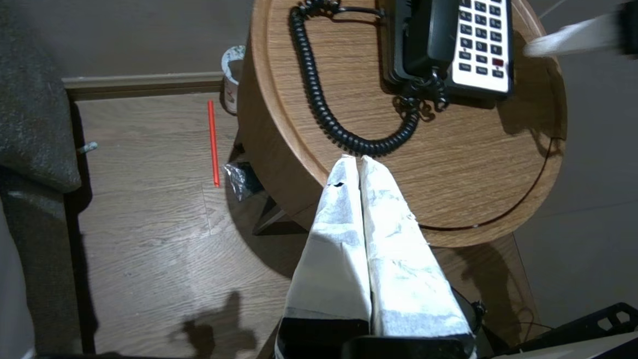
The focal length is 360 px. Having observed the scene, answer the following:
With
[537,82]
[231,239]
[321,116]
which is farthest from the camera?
[231,239]

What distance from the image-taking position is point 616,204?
0.810 metres

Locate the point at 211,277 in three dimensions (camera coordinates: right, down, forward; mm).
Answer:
(-255, 232, 834)

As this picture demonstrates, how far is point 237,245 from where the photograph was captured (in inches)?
34.30

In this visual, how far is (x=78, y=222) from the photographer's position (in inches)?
30.64

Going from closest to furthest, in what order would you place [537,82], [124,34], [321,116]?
[321,116]
[537,82]
[124,34]

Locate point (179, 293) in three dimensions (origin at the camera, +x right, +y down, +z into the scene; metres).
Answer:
(-0.320, 0.261, 0.806)

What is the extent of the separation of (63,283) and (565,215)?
3.772 ft

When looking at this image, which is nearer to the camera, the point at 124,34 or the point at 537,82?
the point at 537,82

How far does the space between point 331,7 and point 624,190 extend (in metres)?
0.831

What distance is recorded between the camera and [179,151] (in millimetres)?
886

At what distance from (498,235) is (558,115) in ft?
0.639

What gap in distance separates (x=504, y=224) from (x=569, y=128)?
2.247 ft

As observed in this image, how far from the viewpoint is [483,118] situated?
0.417 metres

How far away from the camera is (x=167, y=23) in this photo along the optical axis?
68.0cm

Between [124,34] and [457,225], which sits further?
[124,34]

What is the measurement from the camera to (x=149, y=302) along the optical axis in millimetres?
783

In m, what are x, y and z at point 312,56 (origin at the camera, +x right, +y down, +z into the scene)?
(-0.006, -0.121, 0.349)

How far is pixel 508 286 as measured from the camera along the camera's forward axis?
3.504 ft

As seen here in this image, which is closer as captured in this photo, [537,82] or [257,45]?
[257,45]

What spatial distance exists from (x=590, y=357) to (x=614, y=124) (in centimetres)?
70.1

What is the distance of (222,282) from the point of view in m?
0.840

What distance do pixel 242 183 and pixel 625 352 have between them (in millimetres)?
769
